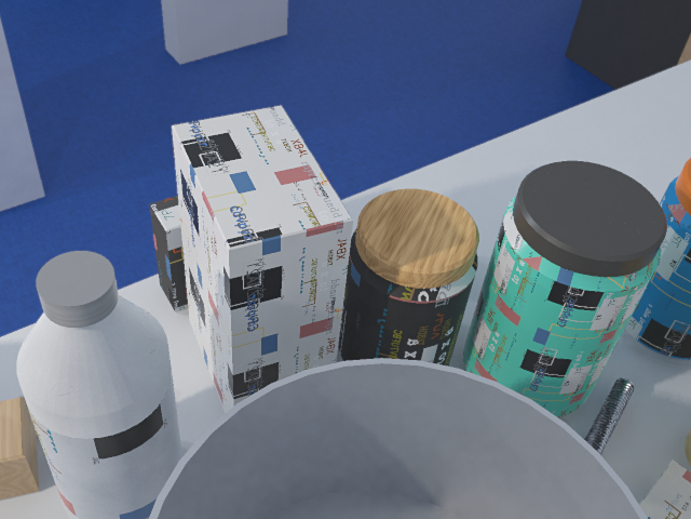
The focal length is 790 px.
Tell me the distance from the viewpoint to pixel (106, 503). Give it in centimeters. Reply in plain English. The camera depth at pixel (106, 503) is 37.8 cm.
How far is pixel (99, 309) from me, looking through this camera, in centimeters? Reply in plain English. The camera is separated from pixel (99, 309) by 31.0 cm.
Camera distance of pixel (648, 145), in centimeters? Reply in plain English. As far as I can tell, pixel (648, 145) is 68.7 cm from the camera.
